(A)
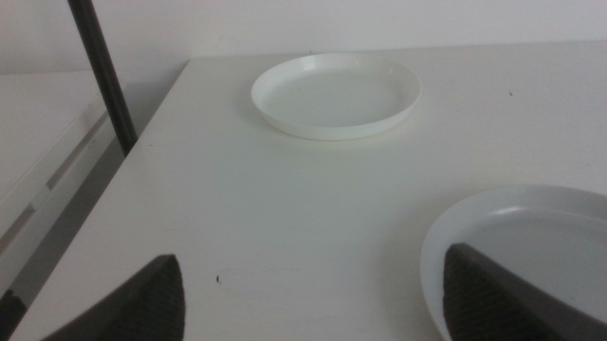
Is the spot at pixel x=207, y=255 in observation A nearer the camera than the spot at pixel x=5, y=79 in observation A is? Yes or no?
yes

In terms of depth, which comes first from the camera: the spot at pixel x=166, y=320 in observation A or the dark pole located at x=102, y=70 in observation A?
the spot at pixel x=166, y=320 in observation A

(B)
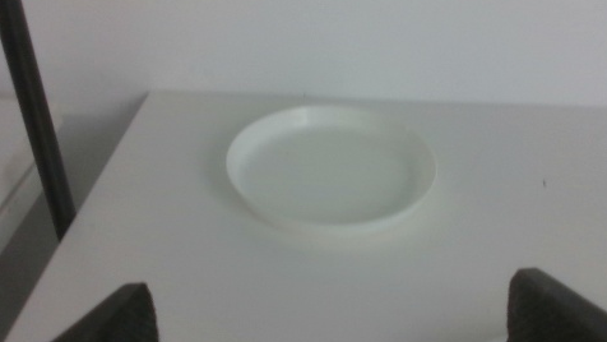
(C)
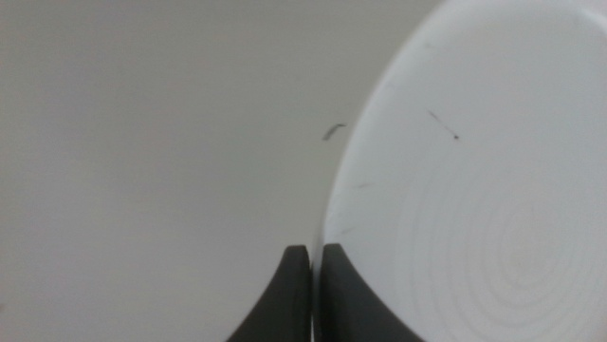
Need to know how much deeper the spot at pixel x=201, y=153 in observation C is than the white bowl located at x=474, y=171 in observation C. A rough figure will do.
about 4 cm

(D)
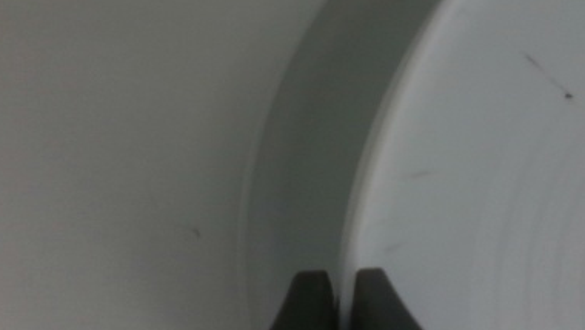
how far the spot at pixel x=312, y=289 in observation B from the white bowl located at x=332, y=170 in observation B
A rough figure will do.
about 15 cm

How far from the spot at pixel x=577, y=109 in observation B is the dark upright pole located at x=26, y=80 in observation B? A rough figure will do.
about 54 cm

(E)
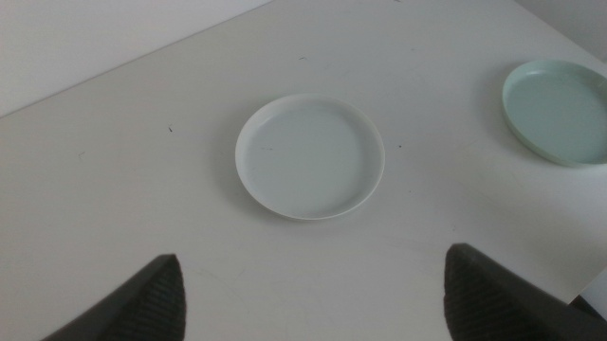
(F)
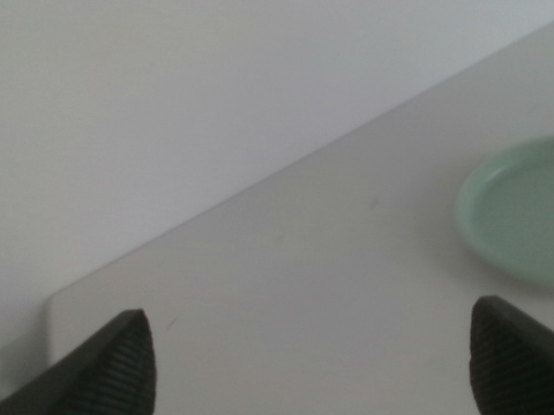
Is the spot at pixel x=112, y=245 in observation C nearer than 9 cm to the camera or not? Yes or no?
no

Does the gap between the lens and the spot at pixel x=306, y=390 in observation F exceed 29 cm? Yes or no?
yes

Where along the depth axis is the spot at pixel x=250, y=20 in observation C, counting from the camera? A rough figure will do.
about 18 cm

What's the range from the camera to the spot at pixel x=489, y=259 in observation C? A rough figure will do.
about 15 cm

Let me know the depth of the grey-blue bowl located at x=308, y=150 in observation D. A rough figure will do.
about 18 cm

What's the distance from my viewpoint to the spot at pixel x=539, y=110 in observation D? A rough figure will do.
about 13 cm

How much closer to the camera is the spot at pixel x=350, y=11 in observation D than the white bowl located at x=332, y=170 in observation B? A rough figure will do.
36 cm

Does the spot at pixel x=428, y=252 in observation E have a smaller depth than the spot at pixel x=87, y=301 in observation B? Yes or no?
no

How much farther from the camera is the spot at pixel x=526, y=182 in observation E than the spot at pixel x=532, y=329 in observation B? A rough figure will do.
44 cm

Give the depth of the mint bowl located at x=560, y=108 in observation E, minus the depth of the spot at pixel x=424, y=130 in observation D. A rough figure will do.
48 cm

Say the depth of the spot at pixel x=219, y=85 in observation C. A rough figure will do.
about 18 cm

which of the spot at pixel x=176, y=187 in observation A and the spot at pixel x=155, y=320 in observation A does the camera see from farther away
the spot at pixel x=176, y=187 in observation A

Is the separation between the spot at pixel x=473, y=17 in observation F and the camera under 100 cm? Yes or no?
yes

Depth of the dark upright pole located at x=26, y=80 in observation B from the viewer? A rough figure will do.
about 41 cm

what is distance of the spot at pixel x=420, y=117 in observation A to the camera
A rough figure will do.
about 45 cm

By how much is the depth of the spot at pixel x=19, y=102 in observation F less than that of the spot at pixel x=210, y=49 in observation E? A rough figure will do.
12 cm

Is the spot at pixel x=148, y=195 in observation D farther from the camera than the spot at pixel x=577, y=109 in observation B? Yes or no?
no

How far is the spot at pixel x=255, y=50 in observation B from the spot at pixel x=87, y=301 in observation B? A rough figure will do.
about 33 cm

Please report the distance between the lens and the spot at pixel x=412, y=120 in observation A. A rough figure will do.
about 44 cm

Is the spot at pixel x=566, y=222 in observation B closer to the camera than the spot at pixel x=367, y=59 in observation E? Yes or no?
yes

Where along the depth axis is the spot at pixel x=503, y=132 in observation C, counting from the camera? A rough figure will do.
about 15 cm

